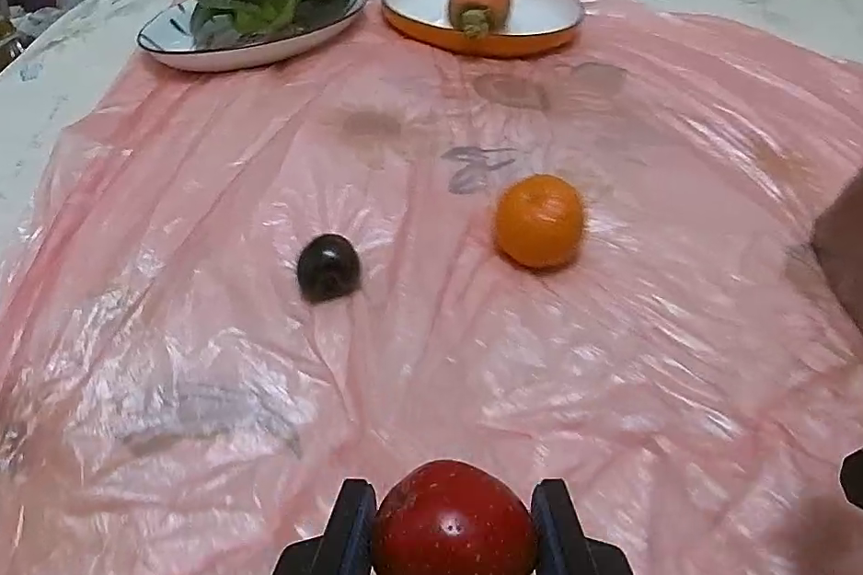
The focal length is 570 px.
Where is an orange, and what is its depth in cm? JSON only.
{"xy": [538, 221], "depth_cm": 24.5}
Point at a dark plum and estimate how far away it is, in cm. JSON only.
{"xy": [328, 270], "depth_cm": 23.2}
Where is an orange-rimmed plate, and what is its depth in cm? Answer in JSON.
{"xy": [538, 26], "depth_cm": 40.3}
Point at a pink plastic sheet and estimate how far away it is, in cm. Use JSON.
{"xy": [630, 375], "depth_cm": 22.6}
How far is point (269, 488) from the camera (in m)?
0.192
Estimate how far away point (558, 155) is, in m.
0.304
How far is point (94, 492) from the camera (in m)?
0.179
